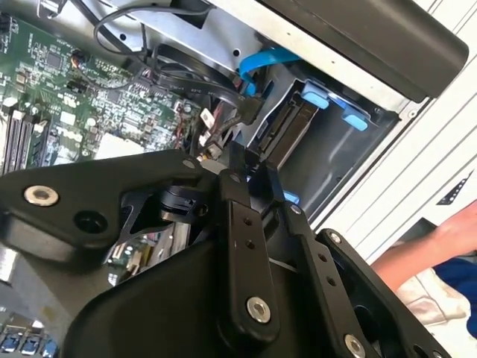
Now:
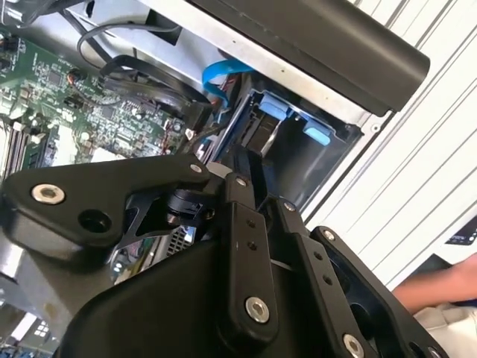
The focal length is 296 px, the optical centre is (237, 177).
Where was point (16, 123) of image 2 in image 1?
[15, 111]
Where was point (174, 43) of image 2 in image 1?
[200, 26]
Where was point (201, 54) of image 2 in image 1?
[229, 37]
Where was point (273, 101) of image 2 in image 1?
[316, 90]
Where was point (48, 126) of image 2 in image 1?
[49, 113]
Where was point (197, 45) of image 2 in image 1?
[224, 29]
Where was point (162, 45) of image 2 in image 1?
[188, 29]
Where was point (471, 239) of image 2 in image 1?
[451, 199]
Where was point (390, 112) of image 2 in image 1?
[428, 98]
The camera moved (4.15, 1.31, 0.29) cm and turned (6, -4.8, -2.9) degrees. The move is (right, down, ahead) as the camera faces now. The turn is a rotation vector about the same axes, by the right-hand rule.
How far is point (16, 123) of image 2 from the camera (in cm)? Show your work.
Match in image 1: (15, 111)
Lens distortion: small
Corrected for the turn = (15, 111) rotated by (-6, 4.8, 2.9) degrees = (58, 136)
Disparity in x = 58 - 16 = 42 px
Pixels from centre = 58 - 237 = -179 px
Depth = (focal length * move right - pixels from centre * move ahead) / disparity = (296 * 4.15 - (-179) * 0.29) / 42 = (1228.4 - (-51.91)) / 42 = 1280.31 / 42 = 30.5 cm
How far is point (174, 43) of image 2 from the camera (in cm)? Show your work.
Match in image 1: (200, 26)
Lens distortion: small
Corrected for the turn = (200, 26) rotated by (-6, 4.8, 2.9) degrees = (233, 63)
Disparity in x = 233 - 174 = 59 px
Pixels from centre = 233 - 237 = -4 px
Depth = (focal length * move right - pixels from centre * move ahead) / disparity = (296 * 4.15 - (-4) * 0.29) / 59 = (1228.4 - (-1.16)) / 59 = 1229.56 / 59 = 20.8 cm
